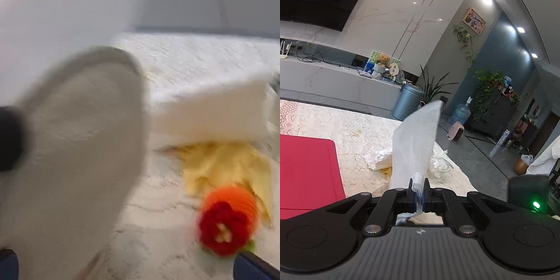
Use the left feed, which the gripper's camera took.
Work out which of pixel column 194, row 267 and pixel column 159, row 156 is closer to the camera.
Pixel column 194, row 267
Compared with the red-and-orange crocheted flower at column 226, row 218, is pixel column 187, row 197 farther from the camera?
Yes
Ranking pixel column 163, row 7 and pixel column 235, row 133 by distance from the camera, which comes out farther?
Pixel column 163, row 7
Which one is more in the foreground, pixel column 206, row 48 or pixel column 154, row 188?
Pixel column 154, row 188
Give me the direct distance from pixel column 163, row 7 to the red-and-orange crocheted flower at column 226, row 218. No need to be exact. Say it as you would aloud.
One hundred fifty-seven centimetres
how far between pixel column 194, row 267 and pixel column 235, row 133
No need to be exact. Say it as you would aloud.
Thirteen centimetres
How far from pixel column 187, row 197 is pixel column 154, row 188? No need to be exact. Say it as you would aloud.
Three centimetres
Compute the norm of the vector from pixel column 159, row 156 to pixel column 206, row 48. No need to be exact. Say it as you would aloud.
Twenty-five centimetres
